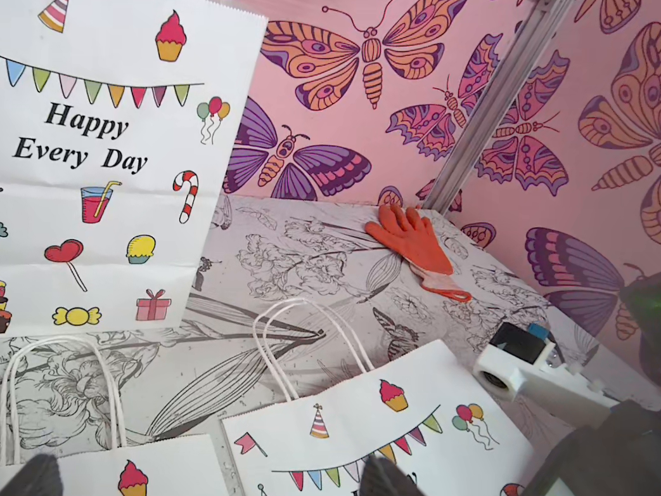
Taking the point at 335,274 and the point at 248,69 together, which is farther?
the point at 335,274

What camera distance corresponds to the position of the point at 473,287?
714 mm

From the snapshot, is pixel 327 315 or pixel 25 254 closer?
pixel 25 254

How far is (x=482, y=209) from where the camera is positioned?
91.3cm

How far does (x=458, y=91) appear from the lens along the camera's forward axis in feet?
2.705

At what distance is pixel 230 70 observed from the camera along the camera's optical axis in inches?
10.65

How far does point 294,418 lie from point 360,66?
515 millimetres

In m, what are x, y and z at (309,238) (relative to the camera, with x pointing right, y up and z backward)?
(-0.037, 0.013, -0.639)

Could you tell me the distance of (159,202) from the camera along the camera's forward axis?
0.989 ft

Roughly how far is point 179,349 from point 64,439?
124 mm

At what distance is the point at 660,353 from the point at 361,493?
1.075ft

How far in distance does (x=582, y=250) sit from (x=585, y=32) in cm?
31.5

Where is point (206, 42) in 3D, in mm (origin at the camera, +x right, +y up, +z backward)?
(-77, 120, -253)

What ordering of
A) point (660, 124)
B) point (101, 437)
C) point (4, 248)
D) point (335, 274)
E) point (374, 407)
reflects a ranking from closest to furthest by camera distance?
point (4, 248)
point (101, 437)
point (374, 407)
point (335, 274)
point (660, 124)

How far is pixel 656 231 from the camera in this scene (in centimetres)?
72.0

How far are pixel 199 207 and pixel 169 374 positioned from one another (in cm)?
14.0

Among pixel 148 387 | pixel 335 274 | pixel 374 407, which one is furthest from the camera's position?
pixel 335 274

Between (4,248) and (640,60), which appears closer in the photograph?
(4,248)

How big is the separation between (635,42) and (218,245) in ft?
2.143

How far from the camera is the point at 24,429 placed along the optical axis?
257mm

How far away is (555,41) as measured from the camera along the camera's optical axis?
2.679 ft

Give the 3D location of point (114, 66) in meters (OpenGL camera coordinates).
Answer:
(-0.129, 0.103, -0.232)

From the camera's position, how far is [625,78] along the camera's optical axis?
0.745 metres
